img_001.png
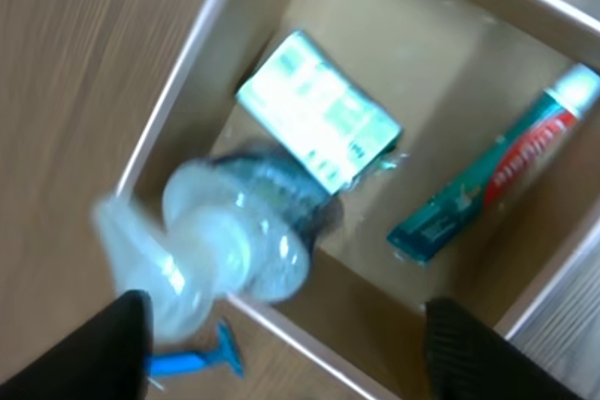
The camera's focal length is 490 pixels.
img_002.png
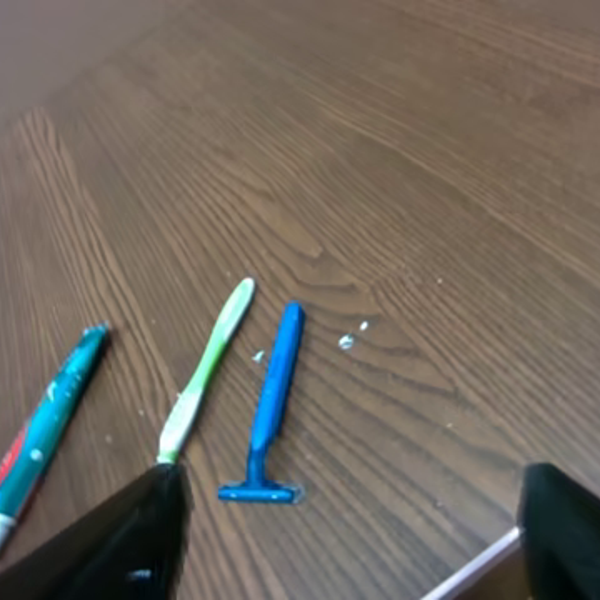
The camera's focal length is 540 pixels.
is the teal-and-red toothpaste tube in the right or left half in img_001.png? right
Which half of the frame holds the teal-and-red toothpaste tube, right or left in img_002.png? left
